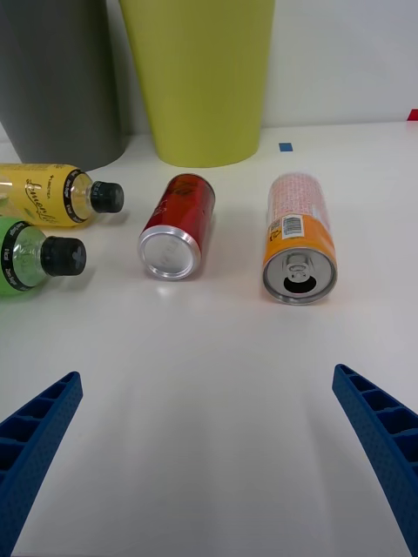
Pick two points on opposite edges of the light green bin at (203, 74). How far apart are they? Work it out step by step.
Actual span ~ 16.4 cm
Edges: (139, 83), (265, 83)
Span in the image = 265 - 139 = 126 px
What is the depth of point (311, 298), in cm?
25.3
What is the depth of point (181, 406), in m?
0.200
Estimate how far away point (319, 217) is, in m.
0.259
